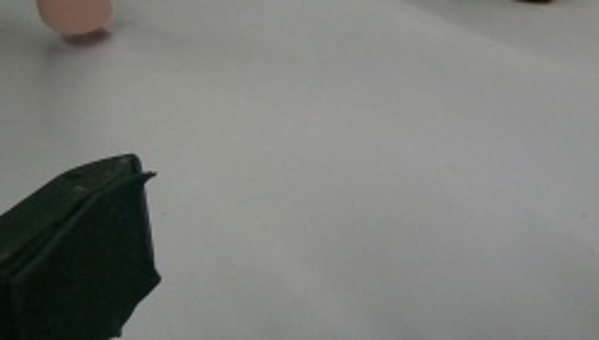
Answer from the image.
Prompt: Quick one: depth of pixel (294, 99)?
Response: Approx. 212mm.

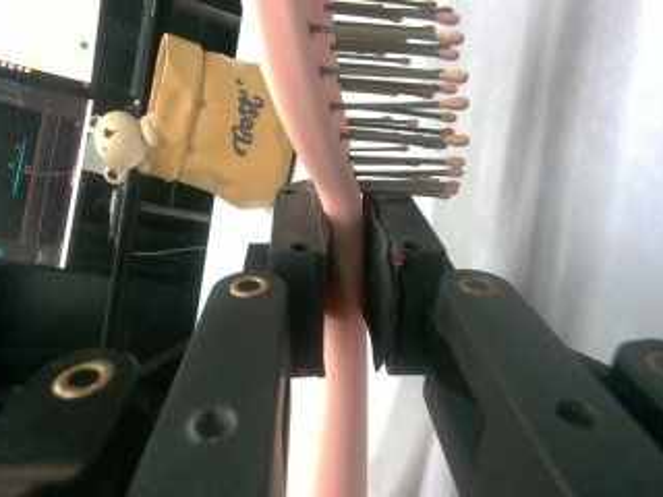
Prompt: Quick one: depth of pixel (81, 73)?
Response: Approx. 1468mm.

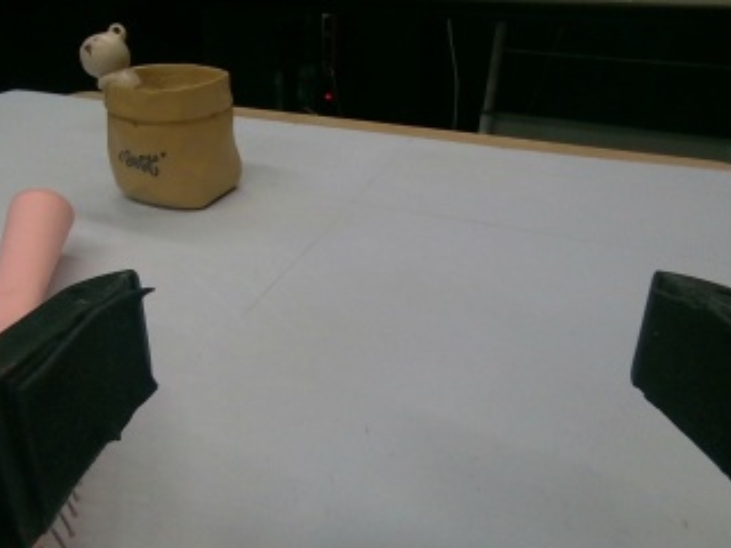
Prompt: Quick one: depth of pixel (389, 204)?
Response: Approx. 327mm.

